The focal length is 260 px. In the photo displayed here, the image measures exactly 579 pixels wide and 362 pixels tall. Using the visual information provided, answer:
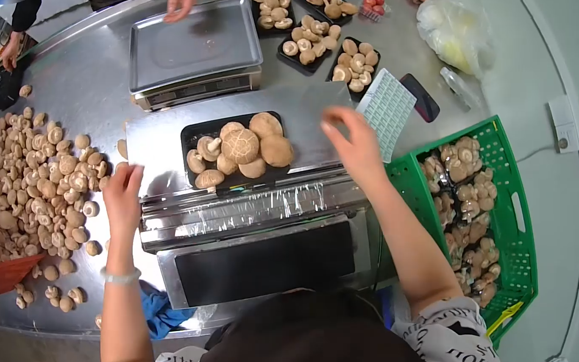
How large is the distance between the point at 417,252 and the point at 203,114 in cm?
43.9

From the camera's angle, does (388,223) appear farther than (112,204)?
Yes

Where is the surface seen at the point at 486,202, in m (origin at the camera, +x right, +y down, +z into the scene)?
(0.519, 0.050, 0.540)

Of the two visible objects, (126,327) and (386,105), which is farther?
(386,105)

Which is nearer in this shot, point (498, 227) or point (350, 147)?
point (350, 147)

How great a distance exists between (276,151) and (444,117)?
2.189 ft

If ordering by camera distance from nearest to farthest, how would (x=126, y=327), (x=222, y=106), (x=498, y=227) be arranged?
(x=126, y=327) < (x=222, y=106) < (x=498, y=227)

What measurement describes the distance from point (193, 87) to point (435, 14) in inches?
29.41

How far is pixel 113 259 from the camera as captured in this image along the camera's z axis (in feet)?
0.954

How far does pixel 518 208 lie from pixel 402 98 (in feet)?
1.453

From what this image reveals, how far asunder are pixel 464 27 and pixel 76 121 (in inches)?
44.46

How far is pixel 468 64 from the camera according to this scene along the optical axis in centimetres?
56.1

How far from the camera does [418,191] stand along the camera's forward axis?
19.93 inches

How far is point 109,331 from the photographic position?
0.861 feet

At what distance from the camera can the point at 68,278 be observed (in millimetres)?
519

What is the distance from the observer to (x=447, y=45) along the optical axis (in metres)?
0.594

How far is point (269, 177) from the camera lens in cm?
47.2

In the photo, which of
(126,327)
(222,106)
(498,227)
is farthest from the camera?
(498,227)

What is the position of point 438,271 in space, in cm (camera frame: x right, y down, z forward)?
(23.1, 13.3, 33.6)

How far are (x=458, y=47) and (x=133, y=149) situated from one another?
857mm

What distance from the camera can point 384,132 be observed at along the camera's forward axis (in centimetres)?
66.7

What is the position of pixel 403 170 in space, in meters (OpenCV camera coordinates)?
(0.250, -0.025, 0.537)

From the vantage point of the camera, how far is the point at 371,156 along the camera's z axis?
364 mm
